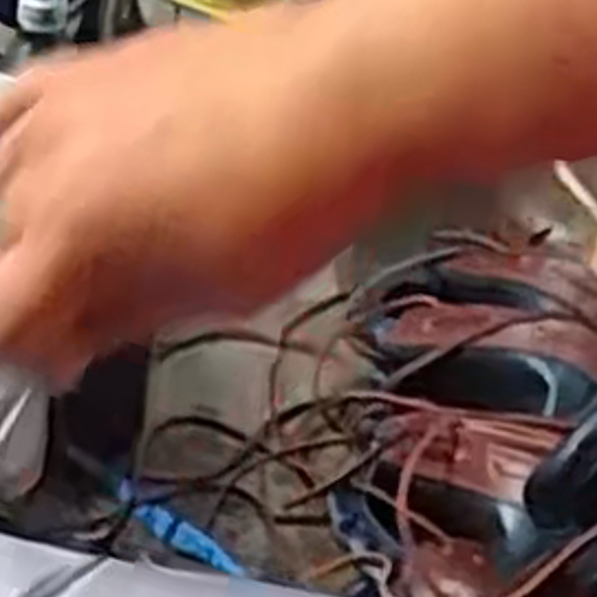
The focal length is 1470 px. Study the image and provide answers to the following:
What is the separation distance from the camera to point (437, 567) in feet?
2.612

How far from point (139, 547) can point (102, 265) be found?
0.539 meters

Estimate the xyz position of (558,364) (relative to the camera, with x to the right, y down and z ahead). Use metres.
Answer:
(0.138, 0.035, 0.802)

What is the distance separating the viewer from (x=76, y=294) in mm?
360

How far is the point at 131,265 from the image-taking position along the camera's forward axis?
1.182ft

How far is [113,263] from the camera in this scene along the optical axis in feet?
1.176

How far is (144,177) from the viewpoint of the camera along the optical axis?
35.6 centimetres

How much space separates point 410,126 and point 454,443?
44.7 centimetres

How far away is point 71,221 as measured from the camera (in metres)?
0.355

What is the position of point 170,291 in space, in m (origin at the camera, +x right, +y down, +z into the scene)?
(-0.032, -0.002, 0.365)

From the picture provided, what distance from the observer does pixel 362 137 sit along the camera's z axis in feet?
1.166

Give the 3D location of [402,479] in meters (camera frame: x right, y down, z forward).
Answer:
(0.056, 0.098, 0.808)

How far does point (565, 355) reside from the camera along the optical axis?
0.805 metres

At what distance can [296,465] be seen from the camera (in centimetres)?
90.4

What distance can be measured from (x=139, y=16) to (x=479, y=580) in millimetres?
375

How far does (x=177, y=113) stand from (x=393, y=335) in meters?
0.526

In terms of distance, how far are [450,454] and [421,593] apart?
77 millimetres
